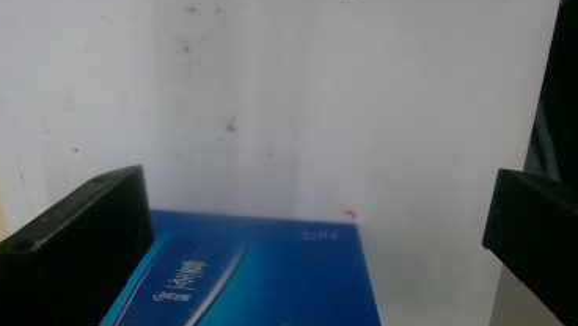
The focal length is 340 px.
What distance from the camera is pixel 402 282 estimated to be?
0.336 metres

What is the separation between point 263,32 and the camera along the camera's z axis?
0.927ft

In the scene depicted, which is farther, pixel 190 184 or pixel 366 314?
pixel 190 184

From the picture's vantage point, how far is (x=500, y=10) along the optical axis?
265mm

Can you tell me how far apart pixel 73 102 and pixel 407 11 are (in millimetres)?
303

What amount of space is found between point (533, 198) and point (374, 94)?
222mm

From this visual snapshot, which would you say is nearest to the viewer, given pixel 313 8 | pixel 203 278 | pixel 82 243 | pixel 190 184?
pixel 82 243

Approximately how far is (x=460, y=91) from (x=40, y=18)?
14.40 inches

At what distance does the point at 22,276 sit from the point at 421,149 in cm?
29.2

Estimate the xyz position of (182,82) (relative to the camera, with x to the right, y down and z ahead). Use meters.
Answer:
(-0.093, -0.071, 0.299)

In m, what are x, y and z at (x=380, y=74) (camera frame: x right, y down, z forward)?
(0.076, -0.074, 0.285)

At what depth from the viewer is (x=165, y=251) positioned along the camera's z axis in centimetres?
25.6

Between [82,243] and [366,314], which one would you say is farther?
[366,314]

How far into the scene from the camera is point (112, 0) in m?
0.284

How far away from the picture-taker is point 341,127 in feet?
0.981

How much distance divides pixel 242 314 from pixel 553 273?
159 millimetres

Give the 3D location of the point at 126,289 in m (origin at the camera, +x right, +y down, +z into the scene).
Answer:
(-0.102, 0.079, 0.210)

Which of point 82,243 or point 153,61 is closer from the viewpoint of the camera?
point 82,243

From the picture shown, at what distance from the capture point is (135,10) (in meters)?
0.285

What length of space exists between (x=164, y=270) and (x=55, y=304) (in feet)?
0.595

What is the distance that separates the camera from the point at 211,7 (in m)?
0.280

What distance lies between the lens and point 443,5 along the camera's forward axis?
267 millimetres

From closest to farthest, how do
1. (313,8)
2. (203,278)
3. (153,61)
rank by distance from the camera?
(203,278), (313,8), (153,61)
